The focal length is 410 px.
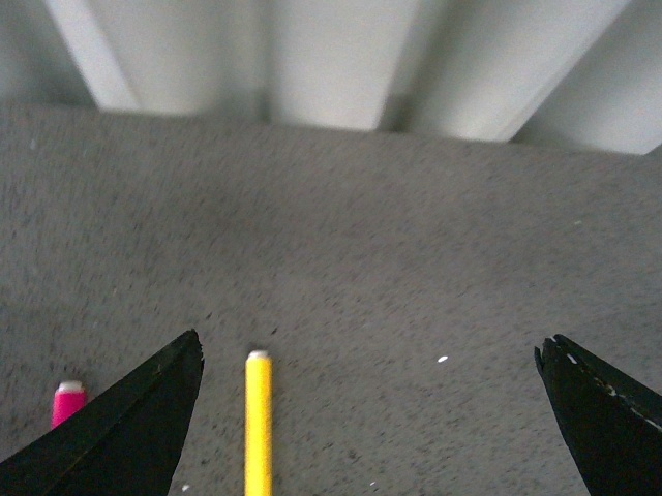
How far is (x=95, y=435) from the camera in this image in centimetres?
6.5

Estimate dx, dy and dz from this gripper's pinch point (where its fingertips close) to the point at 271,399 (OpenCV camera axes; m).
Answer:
(-0.049, 0.079, 0.184)

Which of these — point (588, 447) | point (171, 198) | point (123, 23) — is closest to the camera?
point (588, 447)

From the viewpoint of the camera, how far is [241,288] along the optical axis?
0.32m

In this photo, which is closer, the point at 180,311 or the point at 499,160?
the point at 180,311

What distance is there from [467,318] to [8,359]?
33.3 cm

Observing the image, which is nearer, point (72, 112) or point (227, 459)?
point (227, 459)

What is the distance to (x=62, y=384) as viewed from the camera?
27.0 centimetres

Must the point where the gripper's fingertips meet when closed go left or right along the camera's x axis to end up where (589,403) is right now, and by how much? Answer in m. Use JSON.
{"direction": "right", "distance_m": 0.044}

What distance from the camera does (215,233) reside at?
0.34 m

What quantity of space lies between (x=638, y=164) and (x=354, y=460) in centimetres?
43.0

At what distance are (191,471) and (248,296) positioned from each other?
123mm

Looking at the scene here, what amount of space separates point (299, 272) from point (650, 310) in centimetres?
31.6

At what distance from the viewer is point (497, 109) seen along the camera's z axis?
1.136 ft

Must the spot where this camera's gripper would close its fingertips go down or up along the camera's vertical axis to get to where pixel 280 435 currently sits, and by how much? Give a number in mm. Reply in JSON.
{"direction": "down", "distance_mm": 101}

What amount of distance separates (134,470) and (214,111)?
326 mm

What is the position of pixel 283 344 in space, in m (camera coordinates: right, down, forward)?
(-0.035, 0.068, 0.304)

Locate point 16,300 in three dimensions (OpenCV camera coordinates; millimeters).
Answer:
(-224, 34, 289)

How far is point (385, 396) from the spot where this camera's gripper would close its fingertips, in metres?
0.22

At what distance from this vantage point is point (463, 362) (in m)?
0.32

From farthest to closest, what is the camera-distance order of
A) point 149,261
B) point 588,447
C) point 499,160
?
point 499,160
point 149,261
point 588,447

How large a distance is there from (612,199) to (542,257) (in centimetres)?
11.9

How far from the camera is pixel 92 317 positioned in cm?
29.2

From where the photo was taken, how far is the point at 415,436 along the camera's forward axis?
0.29 m

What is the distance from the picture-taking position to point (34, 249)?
0.31 metres

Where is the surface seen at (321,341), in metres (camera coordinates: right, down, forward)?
(-0.008, 0.066, 0.309)
